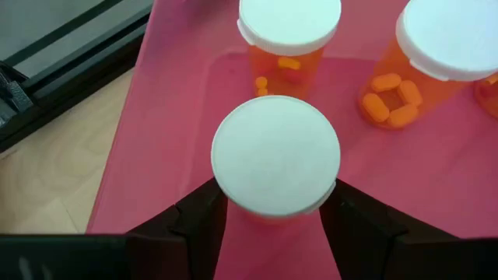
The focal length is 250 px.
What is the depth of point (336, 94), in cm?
16.2
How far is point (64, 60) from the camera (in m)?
0.169
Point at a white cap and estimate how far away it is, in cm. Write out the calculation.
Position in the image: (275, 152)
Endpoints: (211, 156), (339, 156)
Span in pixels = 339 - 211 = 128 px
Real span ≈ 3.9 cm
Distance = focal length × real span / span in pixels = 250 × 3.9 / 128 = 7.6 cm
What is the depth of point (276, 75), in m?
0.126
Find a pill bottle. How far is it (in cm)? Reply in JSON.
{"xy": [285, 26], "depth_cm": 10.6}
